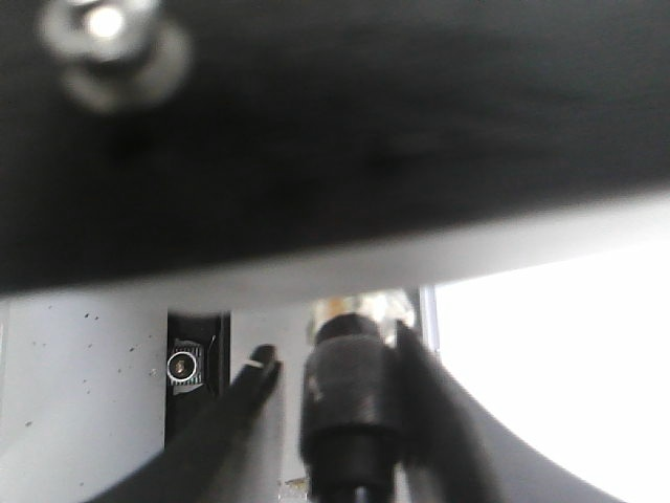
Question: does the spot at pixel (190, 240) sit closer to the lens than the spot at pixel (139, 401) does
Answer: yes

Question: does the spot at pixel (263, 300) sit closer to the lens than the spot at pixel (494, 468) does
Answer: no

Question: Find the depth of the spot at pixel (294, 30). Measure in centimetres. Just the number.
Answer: 6.2

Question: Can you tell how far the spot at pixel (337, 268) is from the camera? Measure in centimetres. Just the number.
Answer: 8.1

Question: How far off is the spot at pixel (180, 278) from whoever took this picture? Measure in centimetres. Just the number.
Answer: 7.4

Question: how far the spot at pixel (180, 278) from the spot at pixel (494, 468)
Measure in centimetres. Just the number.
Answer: 4.9

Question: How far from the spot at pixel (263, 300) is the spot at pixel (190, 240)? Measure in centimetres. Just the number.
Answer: 2.7

